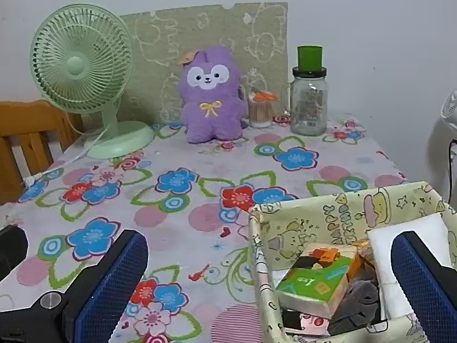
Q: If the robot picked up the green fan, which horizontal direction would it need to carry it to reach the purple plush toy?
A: Right
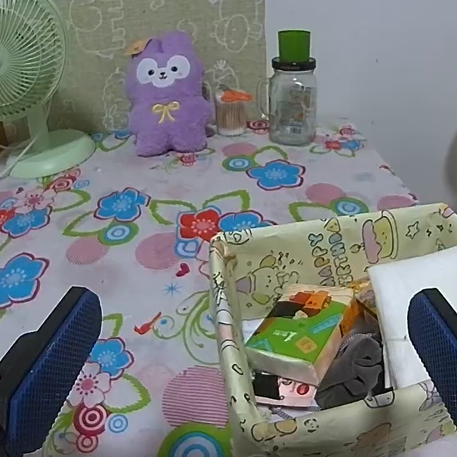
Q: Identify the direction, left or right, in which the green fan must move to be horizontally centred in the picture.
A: Right
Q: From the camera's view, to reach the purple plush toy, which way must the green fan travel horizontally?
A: Right
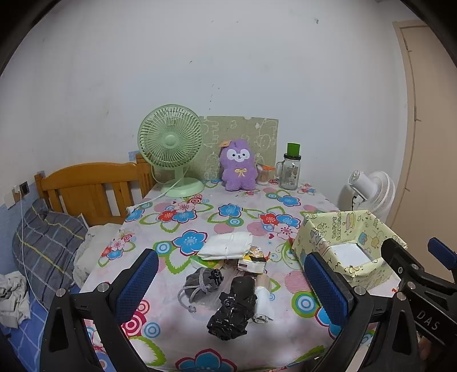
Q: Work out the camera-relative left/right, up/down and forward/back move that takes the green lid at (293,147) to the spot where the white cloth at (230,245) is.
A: 24.5 cm left, 28.6 cm down, 33.8 cm back
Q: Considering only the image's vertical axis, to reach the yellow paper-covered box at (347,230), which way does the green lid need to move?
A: Down
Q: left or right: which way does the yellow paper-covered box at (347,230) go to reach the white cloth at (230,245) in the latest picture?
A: Left
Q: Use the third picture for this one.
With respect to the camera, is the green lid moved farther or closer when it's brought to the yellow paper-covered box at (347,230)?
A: Closer
